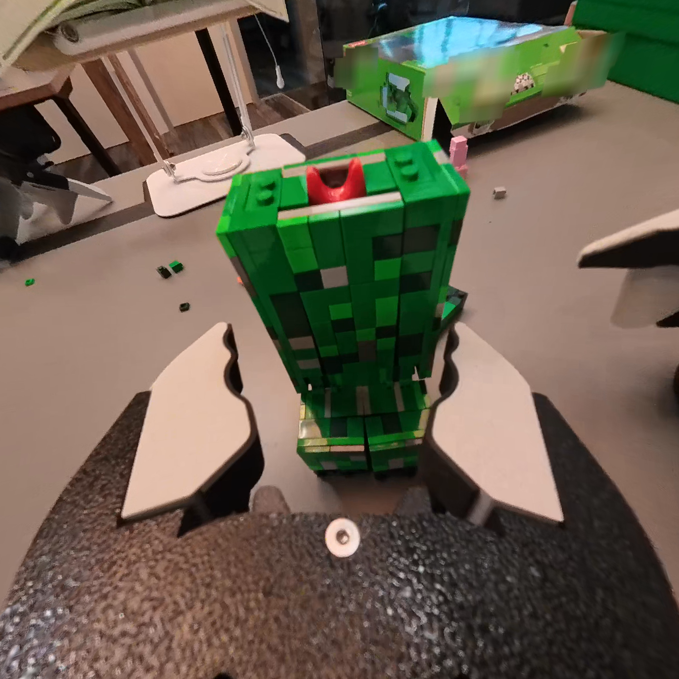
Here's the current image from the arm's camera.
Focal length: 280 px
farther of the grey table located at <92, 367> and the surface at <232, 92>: The surface at <232, 92>.
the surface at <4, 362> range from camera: 260 millimeters.
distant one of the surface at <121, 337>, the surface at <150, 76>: The surface at <150, 76>.
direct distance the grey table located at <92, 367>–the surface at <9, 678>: 265 millimeters.
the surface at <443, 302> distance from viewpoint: 102 millimeters.
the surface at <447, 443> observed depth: 71 millimeters.
